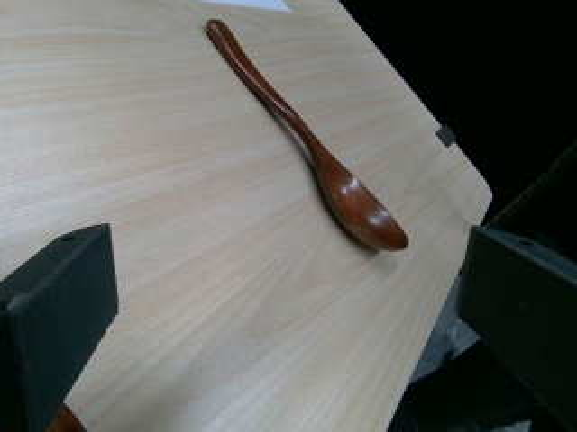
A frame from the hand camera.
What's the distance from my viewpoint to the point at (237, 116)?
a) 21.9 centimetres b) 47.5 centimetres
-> a
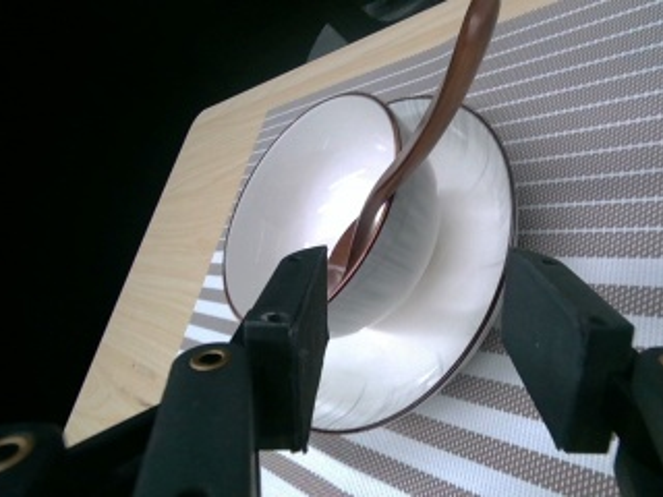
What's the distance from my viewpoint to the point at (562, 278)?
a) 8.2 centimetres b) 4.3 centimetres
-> a
